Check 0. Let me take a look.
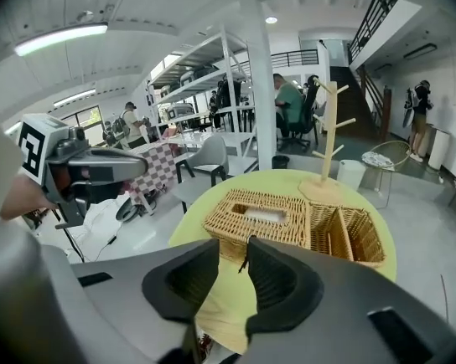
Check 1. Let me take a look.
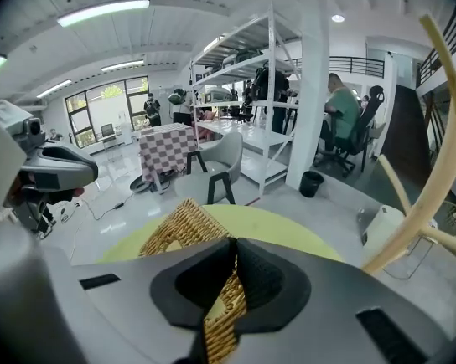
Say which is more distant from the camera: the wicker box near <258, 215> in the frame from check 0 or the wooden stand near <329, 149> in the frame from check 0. The wooden stand
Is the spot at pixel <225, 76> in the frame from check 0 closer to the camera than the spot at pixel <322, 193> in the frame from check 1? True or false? True
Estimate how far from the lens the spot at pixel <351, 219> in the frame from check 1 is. About 1.052 m
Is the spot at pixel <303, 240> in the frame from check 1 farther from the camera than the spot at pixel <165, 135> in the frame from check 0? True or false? False
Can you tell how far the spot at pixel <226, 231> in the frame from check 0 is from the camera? About 0.201 m
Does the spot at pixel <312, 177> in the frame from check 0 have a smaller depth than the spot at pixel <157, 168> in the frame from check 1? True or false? True
